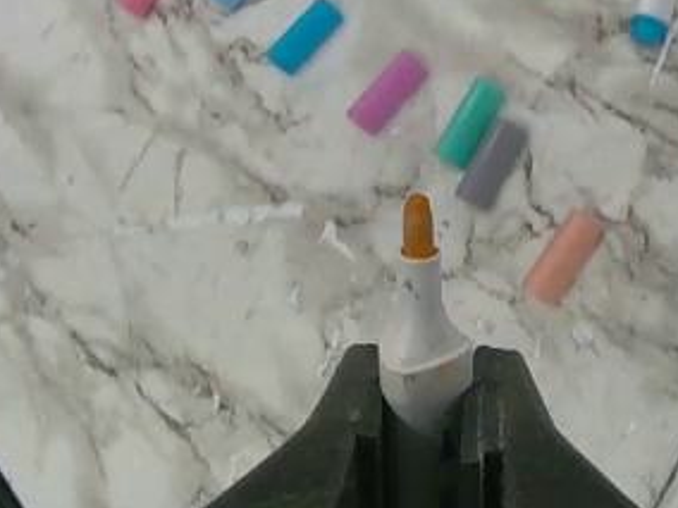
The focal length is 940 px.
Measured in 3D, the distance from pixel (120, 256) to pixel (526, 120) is 17.7cm.
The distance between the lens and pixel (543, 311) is 29.9cm.
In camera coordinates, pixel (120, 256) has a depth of 39.4cm.
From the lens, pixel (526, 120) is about 31.0cm away.
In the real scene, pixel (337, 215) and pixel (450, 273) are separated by 5.0cm, point to point.
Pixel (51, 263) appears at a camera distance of 41.3cm.
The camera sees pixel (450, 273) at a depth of 31.8cm.
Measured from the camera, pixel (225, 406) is 35.9cm away.
